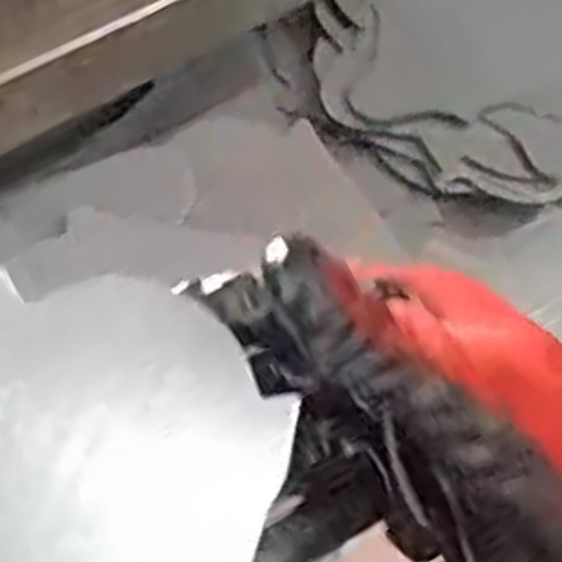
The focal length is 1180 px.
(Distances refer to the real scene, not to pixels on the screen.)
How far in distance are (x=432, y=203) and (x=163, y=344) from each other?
0.287 meters

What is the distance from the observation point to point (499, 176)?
579mm

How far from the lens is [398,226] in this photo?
57.4 centimetres

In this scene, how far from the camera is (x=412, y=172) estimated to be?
1.912ft

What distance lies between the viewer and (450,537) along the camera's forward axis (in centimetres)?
33.4

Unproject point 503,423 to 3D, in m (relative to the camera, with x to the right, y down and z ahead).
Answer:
(0.054, 0.035, 0.290)

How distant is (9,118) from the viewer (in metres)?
0.559

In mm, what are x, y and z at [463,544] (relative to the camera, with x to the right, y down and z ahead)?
(51, 74, 334)

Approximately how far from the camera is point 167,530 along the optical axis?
322 mm

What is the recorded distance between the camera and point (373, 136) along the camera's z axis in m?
0.582

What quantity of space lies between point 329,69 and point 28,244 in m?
0.175

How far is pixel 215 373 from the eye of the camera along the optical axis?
32.6cm

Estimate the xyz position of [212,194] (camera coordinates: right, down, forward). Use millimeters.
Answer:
(-32, -40, 545)

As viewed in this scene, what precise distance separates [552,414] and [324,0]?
1.173 feet

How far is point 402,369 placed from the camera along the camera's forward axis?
290 millimetres
